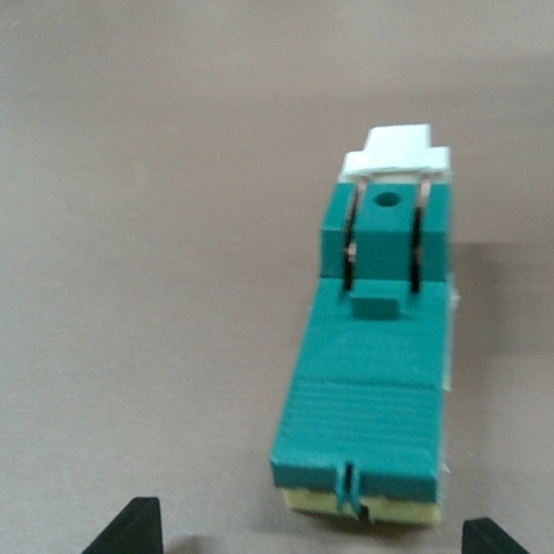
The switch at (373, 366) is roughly 4 centimetres across.
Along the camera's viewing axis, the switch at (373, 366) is 15 centimetres out.
